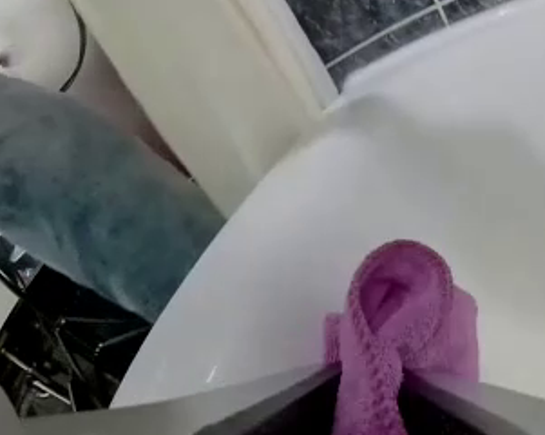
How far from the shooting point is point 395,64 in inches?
10.62

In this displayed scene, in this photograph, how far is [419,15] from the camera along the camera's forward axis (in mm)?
227

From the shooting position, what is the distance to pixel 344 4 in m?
0.26

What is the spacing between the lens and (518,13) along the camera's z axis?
0.521 ft

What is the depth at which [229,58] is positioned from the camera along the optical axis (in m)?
0.29

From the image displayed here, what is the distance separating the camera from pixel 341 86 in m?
0.33

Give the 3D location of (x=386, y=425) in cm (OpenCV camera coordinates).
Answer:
(3.0, 6.6, 6.7)

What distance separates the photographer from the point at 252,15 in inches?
10.26

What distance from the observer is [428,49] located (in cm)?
23.7

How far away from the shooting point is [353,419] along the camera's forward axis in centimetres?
7.4

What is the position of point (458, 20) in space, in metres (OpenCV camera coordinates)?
(0.177, -0.217, 0.207)

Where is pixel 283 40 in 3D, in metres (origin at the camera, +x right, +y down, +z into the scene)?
(0.001, -0.184, 0.267)

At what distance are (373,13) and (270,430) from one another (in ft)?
1.17
